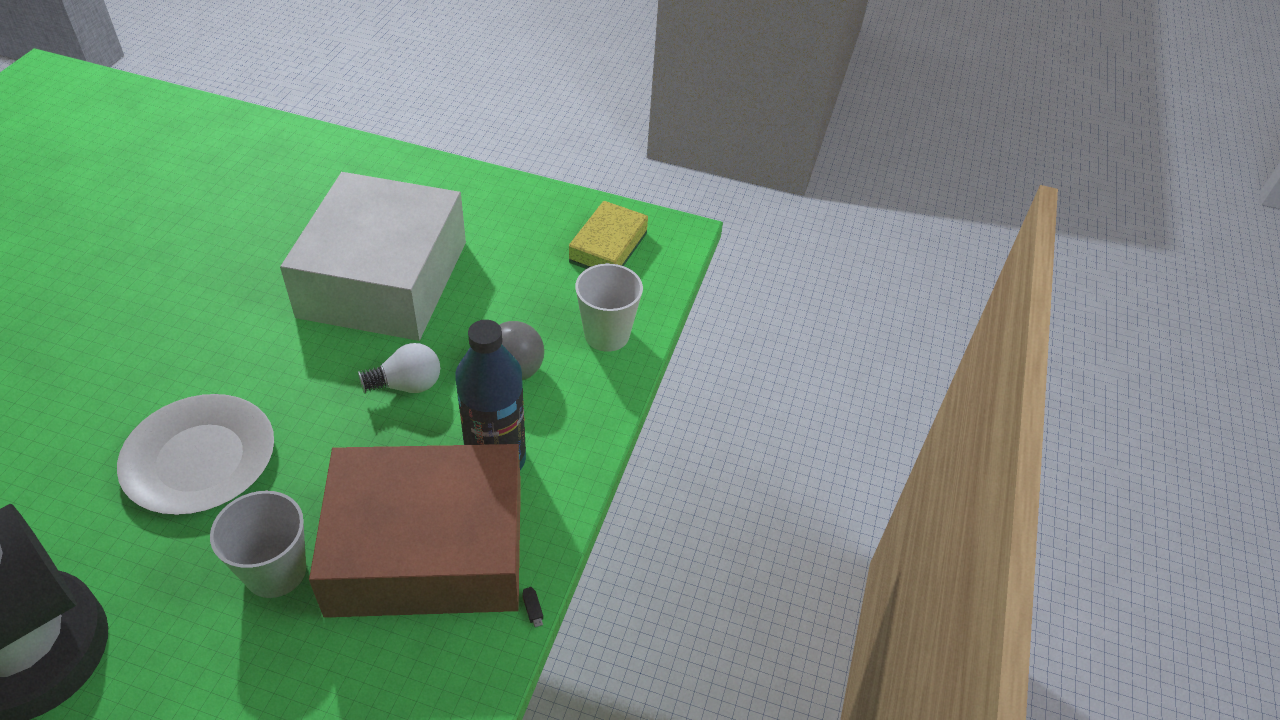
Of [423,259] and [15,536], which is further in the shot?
[423,259]

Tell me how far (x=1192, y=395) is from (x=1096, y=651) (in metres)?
0.696

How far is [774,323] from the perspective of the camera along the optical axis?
7.035 ft

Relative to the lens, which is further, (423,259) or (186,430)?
(423,259)

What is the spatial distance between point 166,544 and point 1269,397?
2.112 meters

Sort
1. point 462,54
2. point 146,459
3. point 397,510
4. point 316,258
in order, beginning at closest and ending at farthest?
point 397,510, point 146,459, point 316,258, point 462,54

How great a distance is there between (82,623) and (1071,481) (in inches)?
66.32

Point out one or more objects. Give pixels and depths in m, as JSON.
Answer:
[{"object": "plate", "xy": [195, 454], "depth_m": 1.004}, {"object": "box", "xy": [419, 531], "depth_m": 0.883}]

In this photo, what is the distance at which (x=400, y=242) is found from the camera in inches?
43.92

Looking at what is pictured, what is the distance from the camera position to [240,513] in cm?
89.6

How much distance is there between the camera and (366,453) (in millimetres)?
936

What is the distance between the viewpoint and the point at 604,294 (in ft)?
3.742

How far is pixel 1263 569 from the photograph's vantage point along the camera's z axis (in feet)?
5.900

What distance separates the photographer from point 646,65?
2792mm

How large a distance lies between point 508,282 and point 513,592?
0.438 meters

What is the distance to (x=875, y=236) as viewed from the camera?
2.355 meters

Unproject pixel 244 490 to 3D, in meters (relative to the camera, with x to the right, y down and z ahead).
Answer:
(-0.387, 0.128, 0.967)

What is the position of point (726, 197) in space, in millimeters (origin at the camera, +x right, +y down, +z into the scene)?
(212, -398, 2422)
